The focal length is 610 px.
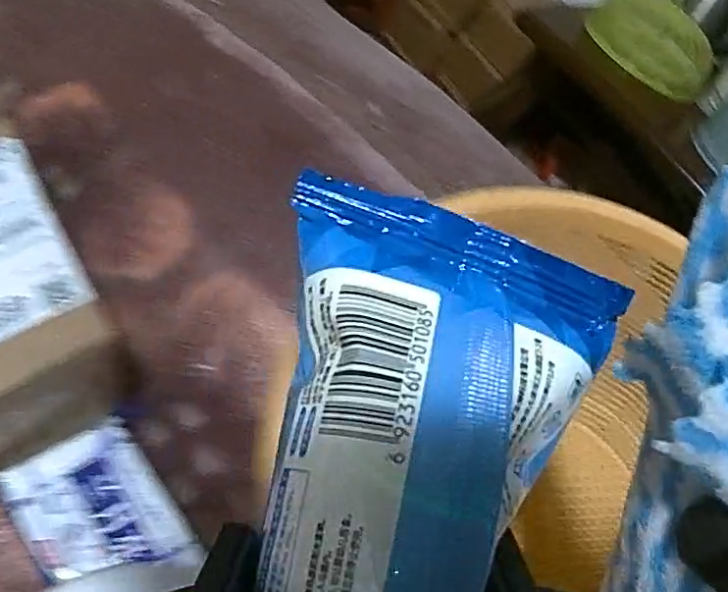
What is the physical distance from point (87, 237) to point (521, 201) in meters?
0.248

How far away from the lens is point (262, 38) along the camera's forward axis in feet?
1.485

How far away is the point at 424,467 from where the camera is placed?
8.9 centimetres

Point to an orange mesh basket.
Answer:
(593,443)

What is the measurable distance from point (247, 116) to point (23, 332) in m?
0.229

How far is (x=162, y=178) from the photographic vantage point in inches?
14.41

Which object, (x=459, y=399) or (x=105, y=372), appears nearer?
(x=459, y=399)

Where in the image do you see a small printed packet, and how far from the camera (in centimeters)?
[93, 510], 23.9 centimeters

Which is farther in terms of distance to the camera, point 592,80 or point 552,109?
point 552,109

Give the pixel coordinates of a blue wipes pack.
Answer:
(415, 460)

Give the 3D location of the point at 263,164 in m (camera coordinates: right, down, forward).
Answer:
(-0.064, -0.086, 0.381)

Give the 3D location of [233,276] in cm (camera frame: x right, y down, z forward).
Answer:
(-7.5, -1.2, 34.1)

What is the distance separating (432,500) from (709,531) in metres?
0.085

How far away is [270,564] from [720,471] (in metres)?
0.102

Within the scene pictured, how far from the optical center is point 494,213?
0.271 metres

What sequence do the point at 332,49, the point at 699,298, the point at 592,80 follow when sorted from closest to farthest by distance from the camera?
the point at 699,298 < the point at 332,49 < the point at 592,80

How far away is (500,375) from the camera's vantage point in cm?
9.9

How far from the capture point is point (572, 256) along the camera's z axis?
0.967 ft

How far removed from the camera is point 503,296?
0.356ft

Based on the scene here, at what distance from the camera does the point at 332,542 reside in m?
0.086
